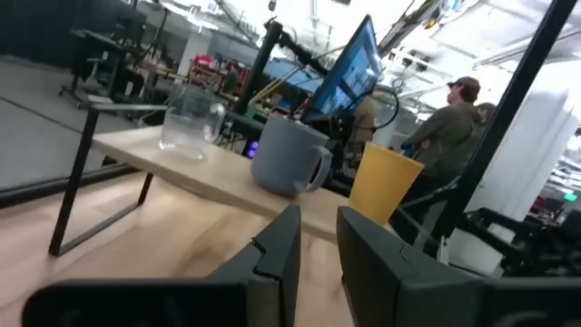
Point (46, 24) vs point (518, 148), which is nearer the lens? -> It's point (518, 148).
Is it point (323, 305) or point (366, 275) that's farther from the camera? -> Point (323, 305) is further.
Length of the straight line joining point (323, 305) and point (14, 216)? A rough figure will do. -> It's about 36 cm.
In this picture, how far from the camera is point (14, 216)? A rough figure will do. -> Around 31 cm.
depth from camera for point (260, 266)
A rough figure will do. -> About 6 cm from the camera.
